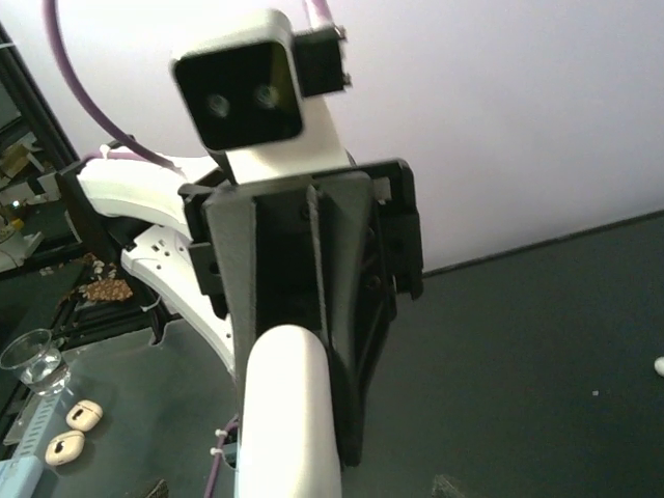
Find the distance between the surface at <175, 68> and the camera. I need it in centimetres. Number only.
15.1
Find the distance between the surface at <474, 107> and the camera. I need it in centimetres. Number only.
68.9
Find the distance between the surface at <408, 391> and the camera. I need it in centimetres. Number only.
59.7
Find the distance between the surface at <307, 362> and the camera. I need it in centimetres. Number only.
13.4
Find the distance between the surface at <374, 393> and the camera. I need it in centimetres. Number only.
60.6
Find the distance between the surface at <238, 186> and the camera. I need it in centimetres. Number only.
19.9
